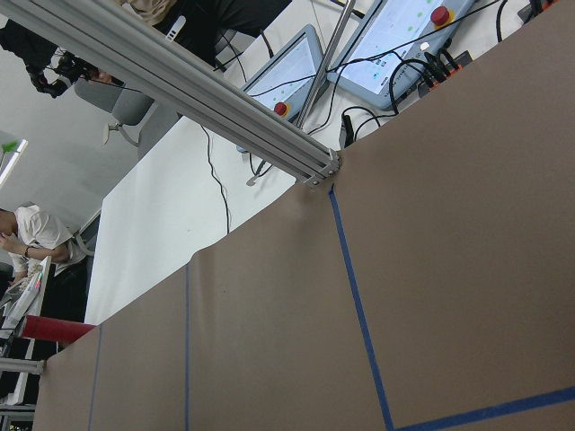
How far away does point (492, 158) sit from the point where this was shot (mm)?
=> Maybe 482 mm.
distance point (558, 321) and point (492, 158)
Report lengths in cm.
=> Roughly 19.2 cm.
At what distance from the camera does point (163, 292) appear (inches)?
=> Estimated at 36.4 in.
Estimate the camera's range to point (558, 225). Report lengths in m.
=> Somewhere near 0.412 m.
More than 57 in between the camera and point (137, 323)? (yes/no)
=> no
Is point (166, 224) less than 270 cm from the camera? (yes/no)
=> yes
